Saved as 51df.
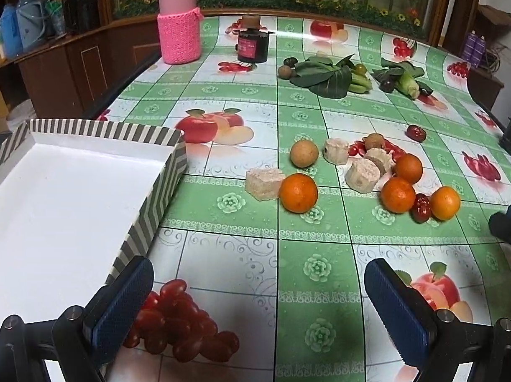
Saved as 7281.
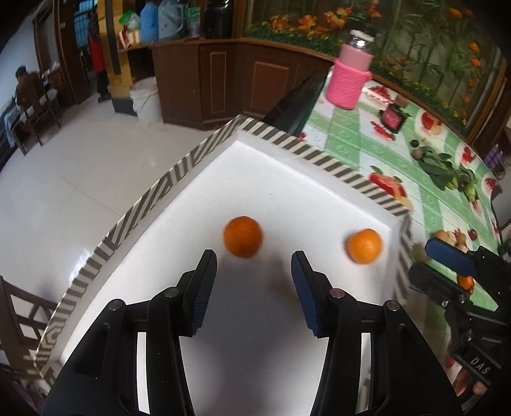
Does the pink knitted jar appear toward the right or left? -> Right.
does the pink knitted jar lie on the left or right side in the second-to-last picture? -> Left.
